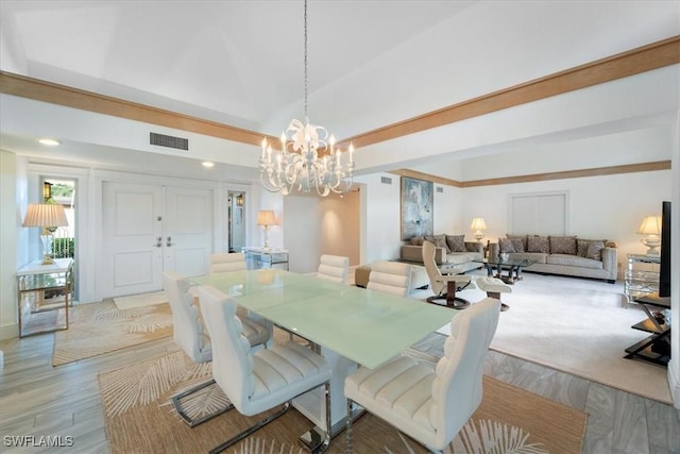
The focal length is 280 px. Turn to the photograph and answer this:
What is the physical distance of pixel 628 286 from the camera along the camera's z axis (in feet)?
14.4

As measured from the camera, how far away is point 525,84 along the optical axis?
2.57 m

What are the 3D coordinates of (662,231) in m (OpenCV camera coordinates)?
(3.04, 0.04, 2.60)

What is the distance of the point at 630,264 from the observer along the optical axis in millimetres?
4414

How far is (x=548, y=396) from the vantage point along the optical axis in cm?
211

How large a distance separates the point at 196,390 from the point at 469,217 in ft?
28.5

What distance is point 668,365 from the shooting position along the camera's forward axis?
229cm

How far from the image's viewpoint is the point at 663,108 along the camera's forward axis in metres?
2.03

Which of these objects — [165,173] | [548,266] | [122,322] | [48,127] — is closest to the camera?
[48,127]

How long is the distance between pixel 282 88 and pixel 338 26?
50.6 inches

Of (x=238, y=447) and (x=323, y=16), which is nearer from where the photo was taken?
(x=238, y=447)

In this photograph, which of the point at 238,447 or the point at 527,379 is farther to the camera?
the point at 527,379

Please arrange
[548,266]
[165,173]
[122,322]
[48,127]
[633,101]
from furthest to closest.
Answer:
[548,266], [165,173], [122,322], [48,127], [633,101]

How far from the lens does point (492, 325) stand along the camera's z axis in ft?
4.14

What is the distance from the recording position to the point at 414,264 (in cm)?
593

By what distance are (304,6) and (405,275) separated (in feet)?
8.10

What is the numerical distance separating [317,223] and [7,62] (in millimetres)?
5533

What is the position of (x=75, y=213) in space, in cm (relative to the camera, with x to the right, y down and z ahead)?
(-410, -21, 429)

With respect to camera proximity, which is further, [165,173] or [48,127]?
[165,173]

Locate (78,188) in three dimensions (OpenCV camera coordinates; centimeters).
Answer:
(-405, -59, 426)

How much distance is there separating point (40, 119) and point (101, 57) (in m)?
0.87

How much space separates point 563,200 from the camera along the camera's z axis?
6.98 meters

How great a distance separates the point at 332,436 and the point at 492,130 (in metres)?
2.97
